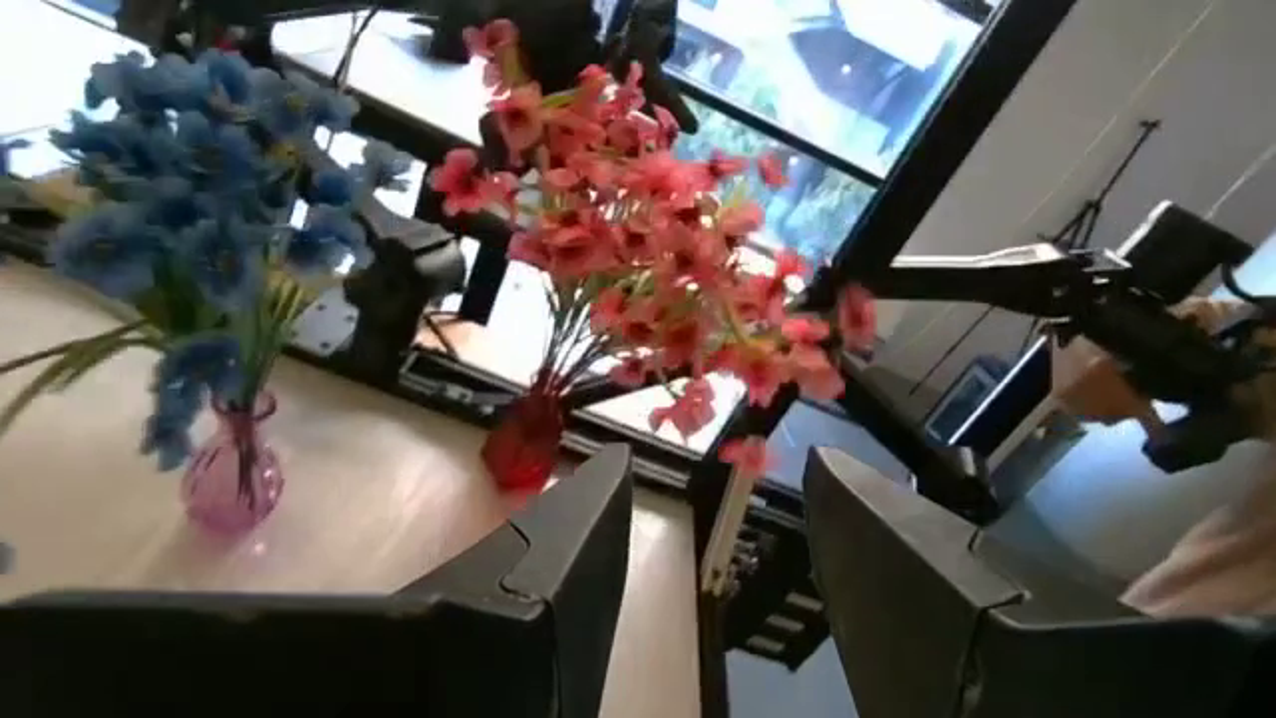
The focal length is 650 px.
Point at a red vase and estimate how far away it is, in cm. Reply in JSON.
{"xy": [521, 447], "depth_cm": 60.0}
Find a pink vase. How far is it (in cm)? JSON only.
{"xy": [232, 481], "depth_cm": 44.2}
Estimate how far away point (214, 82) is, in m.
0.296
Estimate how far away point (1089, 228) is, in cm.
261.0
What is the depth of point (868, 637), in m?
0.072
